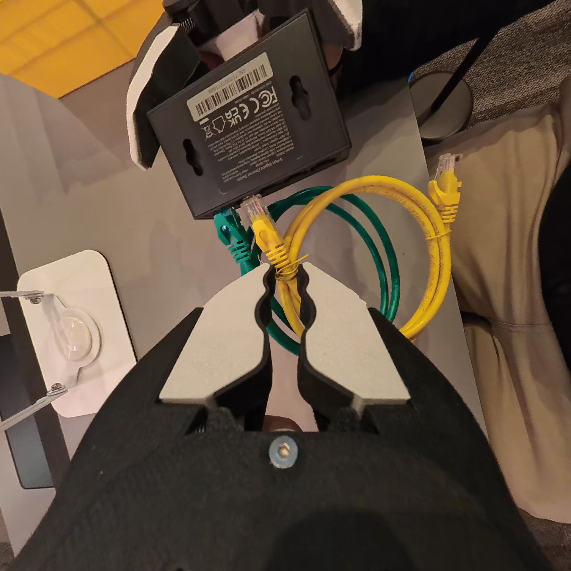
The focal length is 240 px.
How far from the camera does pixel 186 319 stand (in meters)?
0.088

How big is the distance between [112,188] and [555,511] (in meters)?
0.635

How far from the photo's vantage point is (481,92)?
83.2 centimetres

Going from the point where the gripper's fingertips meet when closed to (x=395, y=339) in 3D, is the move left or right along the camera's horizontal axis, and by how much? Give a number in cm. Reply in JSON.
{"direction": "right", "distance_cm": 3.6}

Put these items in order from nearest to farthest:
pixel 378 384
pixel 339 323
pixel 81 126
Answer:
pixel 378 384, pixel 339 323, pixel 81 126

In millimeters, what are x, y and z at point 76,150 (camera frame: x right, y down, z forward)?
(-284, -183, 326)

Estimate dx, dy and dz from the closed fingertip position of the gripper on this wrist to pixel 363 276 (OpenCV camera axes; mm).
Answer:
(87, 0, 125)

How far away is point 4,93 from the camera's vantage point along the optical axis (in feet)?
1.117

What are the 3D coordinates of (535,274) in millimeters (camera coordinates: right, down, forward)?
(247, -11, 237)

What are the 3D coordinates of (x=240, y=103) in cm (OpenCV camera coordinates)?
(-2.0, -8.0, 10.5)

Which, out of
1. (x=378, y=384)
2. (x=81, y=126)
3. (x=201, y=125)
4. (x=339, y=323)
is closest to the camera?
(x=378, y=384)

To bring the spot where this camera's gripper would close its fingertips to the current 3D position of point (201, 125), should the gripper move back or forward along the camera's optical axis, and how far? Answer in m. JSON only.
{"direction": "back", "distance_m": 0.033}

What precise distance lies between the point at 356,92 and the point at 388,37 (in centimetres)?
4.9

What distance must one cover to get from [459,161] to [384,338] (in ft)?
0.942

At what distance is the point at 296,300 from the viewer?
0.452 feet

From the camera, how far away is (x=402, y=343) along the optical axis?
0.078m

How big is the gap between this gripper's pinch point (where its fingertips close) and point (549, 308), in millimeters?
267

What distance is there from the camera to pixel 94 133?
0.319 m

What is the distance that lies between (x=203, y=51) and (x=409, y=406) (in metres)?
0.219

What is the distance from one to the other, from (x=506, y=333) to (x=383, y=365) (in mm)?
301

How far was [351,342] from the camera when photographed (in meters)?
0.079

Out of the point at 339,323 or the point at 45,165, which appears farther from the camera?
the point at 45,165

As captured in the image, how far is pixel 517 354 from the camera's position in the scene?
258mm

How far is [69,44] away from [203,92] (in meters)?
0.308

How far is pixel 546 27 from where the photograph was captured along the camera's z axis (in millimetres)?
786

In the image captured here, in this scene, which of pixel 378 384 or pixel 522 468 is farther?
pixel 522 468

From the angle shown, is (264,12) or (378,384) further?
(264,12)
